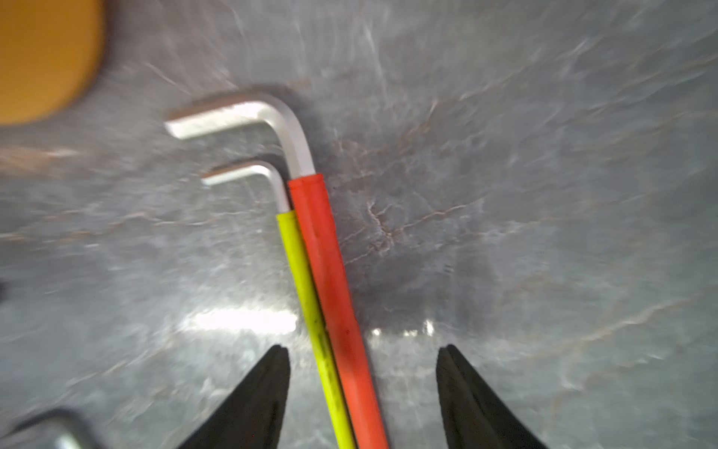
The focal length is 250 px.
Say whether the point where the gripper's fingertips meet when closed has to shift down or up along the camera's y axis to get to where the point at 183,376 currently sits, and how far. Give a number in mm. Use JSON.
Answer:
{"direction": "down", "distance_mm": 18}

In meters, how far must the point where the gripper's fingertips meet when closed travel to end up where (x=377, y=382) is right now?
0.035

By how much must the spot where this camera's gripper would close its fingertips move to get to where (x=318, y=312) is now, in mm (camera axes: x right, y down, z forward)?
(-18, -14, 10)

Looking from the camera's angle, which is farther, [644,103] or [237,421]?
[644,103]

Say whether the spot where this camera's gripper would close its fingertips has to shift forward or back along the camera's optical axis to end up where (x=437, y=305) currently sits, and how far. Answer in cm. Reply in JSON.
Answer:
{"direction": "forward", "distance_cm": 2.0}

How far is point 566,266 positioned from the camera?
11.4 centimetres

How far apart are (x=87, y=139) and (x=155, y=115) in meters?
0.030

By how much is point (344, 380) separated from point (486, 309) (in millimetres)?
70

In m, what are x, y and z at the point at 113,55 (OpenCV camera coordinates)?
(-0.095, -0.059, 0.097)

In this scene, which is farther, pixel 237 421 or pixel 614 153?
pixel 614 153

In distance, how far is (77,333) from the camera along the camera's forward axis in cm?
11.5

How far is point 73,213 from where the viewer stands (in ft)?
0.350

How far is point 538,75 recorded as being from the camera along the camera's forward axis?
0.102 m

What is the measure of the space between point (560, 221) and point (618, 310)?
0.051 m

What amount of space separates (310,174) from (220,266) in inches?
2.25

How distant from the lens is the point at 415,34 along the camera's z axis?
3.89 inches

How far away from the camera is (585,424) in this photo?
0.126 meters

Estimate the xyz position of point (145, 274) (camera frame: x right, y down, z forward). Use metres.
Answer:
(-0.095, 0.022, 0.111)

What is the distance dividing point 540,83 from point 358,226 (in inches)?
3.62

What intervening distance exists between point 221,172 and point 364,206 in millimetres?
61

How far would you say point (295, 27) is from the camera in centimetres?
9.7

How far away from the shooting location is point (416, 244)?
11.1cm

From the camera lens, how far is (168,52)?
0.320 ft

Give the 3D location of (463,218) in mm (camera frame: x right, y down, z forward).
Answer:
(45, -1, 110)
